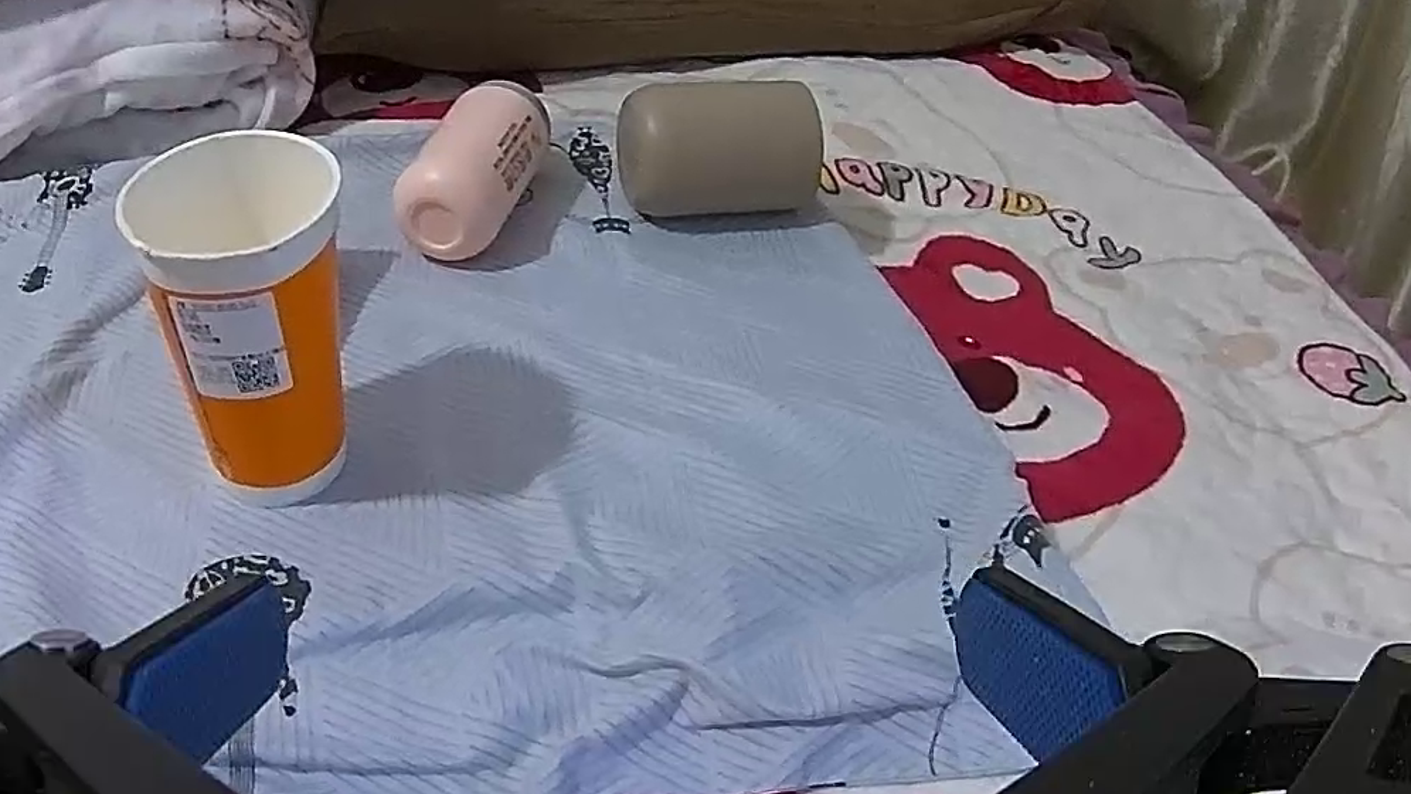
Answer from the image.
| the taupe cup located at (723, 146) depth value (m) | 0.569 |
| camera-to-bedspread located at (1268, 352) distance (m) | 0.580 |
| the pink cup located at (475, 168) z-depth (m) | 0.544 |
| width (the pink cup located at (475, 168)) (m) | 0.061 |
